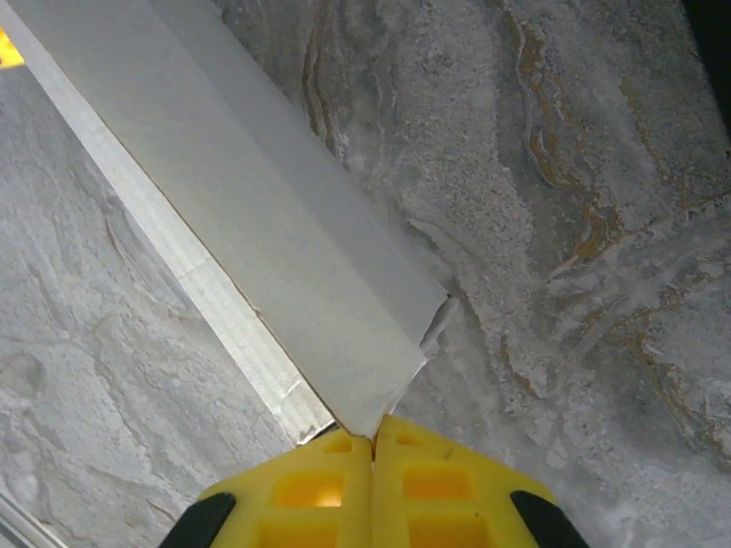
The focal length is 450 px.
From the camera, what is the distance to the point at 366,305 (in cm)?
10.3

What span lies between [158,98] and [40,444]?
0.914 ft

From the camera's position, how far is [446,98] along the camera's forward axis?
0.235 meters

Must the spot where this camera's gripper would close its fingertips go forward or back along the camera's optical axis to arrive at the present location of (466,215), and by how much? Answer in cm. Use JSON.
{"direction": "forward", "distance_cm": 14.5}

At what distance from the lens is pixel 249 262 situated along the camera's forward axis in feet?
0.322

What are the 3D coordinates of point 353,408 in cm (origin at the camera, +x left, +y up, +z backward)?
(0.3, -2.7, -9.0)

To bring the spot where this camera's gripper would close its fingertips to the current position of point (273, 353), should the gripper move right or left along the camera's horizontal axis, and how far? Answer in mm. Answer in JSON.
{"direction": "left", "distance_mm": 21}

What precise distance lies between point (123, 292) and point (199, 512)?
241 mm

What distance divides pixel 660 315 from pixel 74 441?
0.351m

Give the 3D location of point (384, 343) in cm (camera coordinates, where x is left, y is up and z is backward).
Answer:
(-0.4, -1.5, -10.0)

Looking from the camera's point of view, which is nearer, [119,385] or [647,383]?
[647,383]

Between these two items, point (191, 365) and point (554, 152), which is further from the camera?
point (191, 365)

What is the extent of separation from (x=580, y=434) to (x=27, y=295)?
33.7 centimetres

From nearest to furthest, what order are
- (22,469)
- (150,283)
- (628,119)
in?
(628,119), (150,283), (22,469)

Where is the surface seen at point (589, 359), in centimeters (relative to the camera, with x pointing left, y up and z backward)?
(-11.9, -4.5, -23.7)

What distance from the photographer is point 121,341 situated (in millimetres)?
269

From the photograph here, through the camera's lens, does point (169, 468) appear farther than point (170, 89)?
Yes

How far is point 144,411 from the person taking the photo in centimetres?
27.1

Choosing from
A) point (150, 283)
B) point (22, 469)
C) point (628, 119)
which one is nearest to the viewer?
point (628, 119)

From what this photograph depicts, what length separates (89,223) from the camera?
266mm

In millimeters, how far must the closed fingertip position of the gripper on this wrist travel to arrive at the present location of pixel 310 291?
35

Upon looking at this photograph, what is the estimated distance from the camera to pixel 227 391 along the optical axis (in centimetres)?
26.3

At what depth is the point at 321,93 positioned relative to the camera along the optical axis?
0.243 meters

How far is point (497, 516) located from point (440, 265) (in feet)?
0.622

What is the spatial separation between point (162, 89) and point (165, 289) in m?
0.175

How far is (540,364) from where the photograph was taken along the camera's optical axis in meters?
0.240

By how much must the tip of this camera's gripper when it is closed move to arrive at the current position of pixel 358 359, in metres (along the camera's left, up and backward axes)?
(0.003, 0.017, -0.002)
